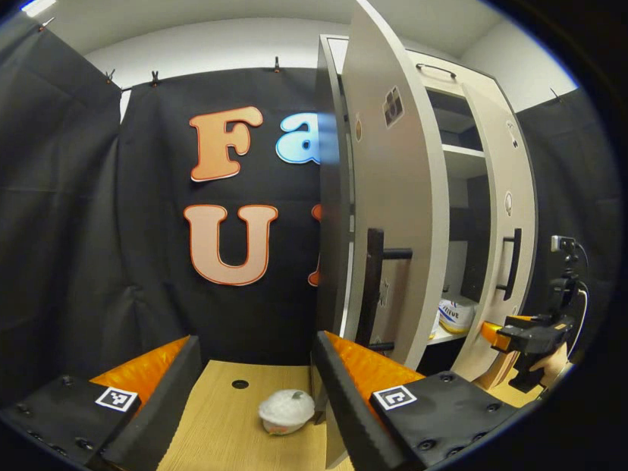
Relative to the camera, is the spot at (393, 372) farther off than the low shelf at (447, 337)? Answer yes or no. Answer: No.
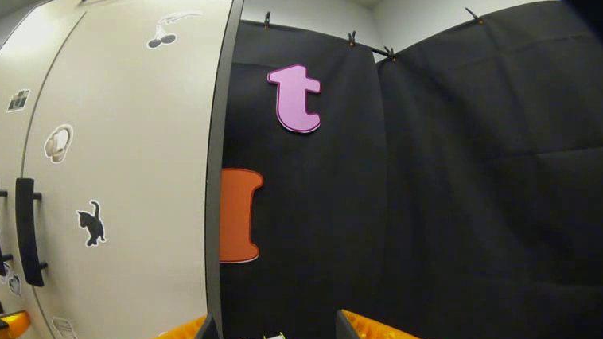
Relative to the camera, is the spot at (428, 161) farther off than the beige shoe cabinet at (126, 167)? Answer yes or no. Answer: Yes.
